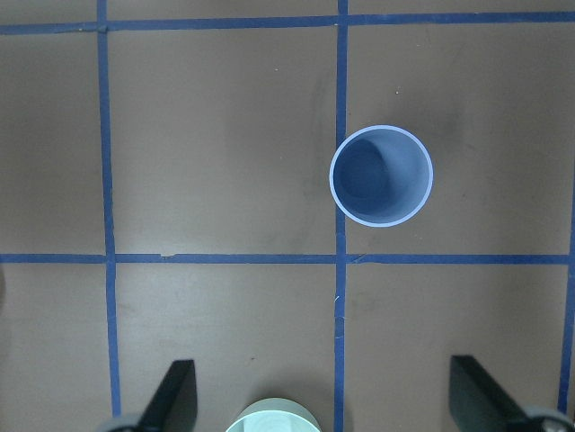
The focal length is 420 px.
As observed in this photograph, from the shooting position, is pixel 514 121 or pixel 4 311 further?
pixel 4 311

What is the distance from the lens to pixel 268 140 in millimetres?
424

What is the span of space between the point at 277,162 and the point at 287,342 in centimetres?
19.1

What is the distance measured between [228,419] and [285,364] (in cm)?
9.0

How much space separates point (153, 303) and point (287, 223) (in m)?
0.169

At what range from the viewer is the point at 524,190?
418 millimetres

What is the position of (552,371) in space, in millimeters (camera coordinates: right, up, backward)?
(276, -163, -437)

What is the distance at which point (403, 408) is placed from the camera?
448mm

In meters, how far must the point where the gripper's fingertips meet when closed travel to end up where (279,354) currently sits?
0.302

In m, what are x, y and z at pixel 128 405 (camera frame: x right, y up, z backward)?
(-0.178, -0.210, -0.462)

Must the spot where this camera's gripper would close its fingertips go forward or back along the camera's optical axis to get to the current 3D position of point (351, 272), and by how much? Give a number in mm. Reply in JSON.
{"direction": "forward", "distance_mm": 275}

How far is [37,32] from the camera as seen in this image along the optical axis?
423mm

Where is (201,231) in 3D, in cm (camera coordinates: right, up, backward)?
(-9.2, -1.6, -43.7)

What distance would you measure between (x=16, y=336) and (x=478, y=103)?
547 millimetres

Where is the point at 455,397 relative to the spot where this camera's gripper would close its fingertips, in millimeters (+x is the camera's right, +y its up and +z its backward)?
(44, -4, 19)

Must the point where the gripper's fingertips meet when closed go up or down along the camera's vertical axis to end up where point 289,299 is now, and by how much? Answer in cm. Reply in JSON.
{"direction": "down", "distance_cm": 3.0}

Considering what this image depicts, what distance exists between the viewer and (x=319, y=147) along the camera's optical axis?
423mm

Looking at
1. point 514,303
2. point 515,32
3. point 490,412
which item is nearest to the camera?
point 490,412

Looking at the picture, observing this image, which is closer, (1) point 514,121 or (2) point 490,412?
(2) point 490,412

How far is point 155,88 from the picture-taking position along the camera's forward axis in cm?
42.4

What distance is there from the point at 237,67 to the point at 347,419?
387 mm

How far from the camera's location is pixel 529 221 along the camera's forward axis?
42.1cm

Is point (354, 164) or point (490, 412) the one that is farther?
point (354, 164)

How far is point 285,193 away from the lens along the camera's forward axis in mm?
429

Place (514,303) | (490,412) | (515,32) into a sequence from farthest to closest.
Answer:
(514,303), (515,32), (490,412)

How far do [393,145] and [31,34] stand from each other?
38.0 centimetres

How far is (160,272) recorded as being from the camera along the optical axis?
0.444 metres
